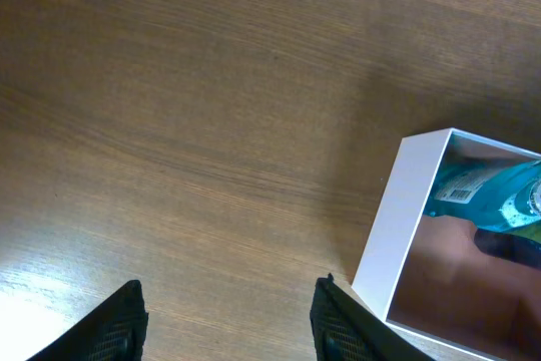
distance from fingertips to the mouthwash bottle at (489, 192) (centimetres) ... 28
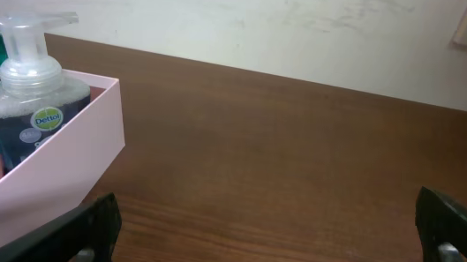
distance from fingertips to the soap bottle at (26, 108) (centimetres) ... 24
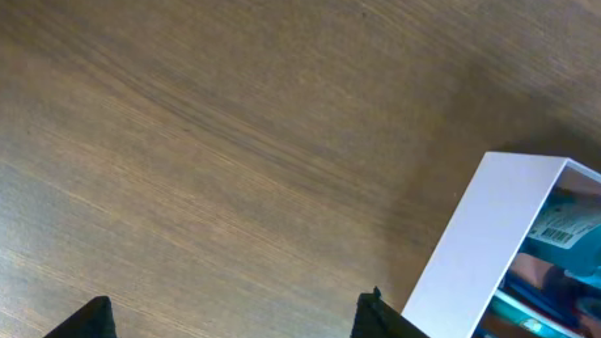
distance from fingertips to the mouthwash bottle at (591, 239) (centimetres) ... 34
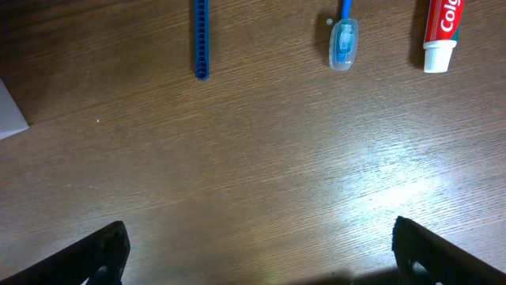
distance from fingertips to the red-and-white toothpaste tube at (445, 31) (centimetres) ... 22
